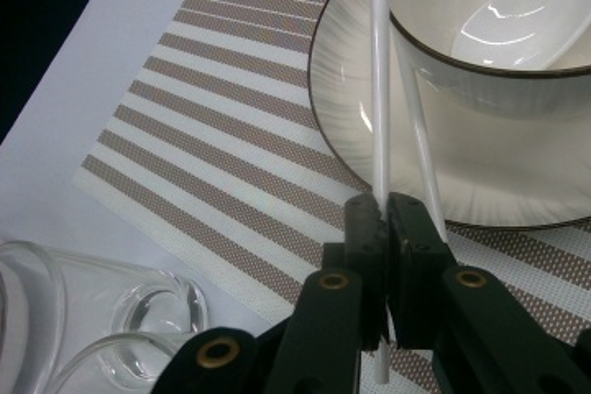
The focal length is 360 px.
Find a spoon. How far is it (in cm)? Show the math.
Pixel: (517, 33)
Edge pixels: (457, 35), (580, 35)
Apparent span = 580 - 457 = 123 px
Physical span: about 4.9 cm
Depth = focal length * physical span / apparent span = 360 * 4.9 / 123 = 14.3 cm
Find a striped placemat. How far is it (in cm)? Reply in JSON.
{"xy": [210, 164], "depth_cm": 22.9}
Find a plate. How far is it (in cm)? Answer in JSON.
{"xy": [540, 173], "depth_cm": 15.4}
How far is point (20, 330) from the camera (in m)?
0.22
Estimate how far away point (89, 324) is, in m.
0.23
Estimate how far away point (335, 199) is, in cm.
19.2
